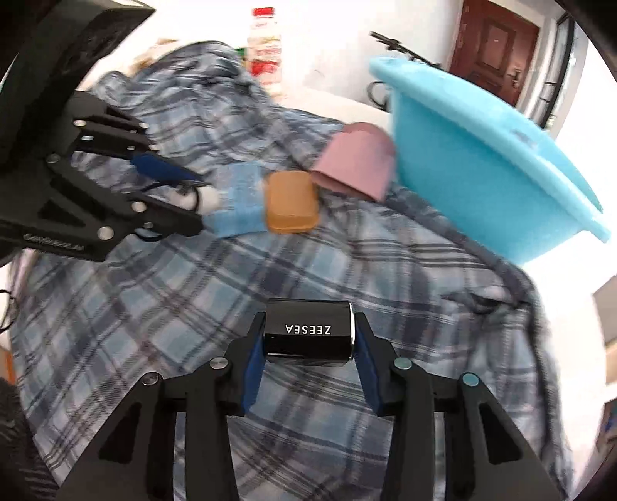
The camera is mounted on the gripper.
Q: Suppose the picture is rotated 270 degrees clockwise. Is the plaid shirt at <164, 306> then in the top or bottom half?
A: bottom
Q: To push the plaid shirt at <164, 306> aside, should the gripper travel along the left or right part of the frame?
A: left
